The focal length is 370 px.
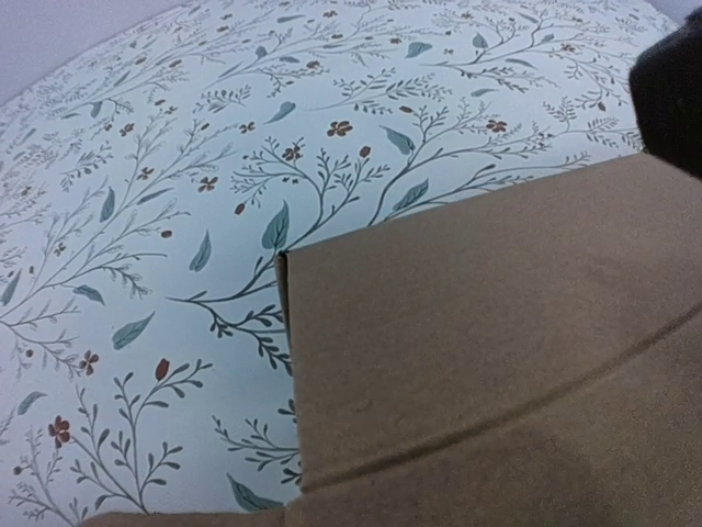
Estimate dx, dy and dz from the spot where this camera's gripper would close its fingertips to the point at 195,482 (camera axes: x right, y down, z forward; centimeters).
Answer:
(-6.8, 4.8, 4.5)

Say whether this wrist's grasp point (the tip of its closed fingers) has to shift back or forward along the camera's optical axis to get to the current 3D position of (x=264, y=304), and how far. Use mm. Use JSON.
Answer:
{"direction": "forward", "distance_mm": 87}

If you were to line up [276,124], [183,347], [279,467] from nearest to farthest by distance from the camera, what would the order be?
[279,467]
[183,347]
[276,124]

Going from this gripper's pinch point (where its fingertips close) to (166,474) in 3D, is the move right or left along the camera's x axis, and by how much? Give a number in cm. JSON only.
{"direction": "left", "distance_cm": 8.5}

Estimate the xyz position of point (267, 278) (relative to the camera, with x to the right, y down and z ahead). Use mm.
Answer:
(-41, 10, 187)

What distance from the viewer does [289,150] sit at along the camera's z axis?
0.762 ft

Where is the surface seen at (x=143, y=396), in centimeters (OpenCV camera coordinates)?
(-10.3, 7.0, 16.0)

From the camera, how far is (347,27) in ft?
1.038

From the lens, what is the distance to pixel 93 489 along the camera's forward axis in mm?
136

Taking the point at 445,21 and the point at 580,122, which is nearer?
the point at 580,122

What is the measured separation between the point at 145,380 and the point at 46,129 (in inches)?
14.48

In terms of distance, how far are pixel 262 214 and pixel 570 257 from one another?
6.26 inches

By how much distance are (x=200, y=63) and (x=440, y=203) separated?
0.936ft

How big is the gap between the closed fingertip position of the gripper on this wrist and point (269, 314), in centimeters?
9.5

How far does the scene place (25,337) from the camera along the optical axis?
0.610ft

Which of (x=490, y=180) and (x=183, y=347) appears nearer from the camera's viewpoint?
(x=183, y=347)

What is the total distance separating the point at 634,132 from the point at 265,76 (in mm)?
298

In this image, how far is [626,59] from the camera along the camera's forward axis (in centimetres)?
26.2

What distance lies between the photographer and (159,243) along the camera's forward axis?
0.208 m

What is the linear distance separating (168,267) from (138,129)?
0.529 ft

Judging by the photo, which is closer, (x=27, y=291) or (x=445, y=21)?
(x=27, y=291)

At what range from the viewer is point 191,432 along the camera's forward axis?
15.0 cm

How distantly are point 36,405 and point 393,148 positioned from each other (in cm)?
27.5

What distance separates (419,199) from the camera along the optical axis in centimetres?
20.0

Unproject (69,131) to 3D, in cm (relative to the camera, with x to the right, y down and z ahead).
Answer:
(-29.5, -13.5, 30.6)

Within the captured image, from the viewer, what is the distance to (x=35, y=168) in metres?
0.285

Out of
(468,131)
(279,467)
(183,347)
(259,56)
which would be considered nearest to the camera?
(279,467)
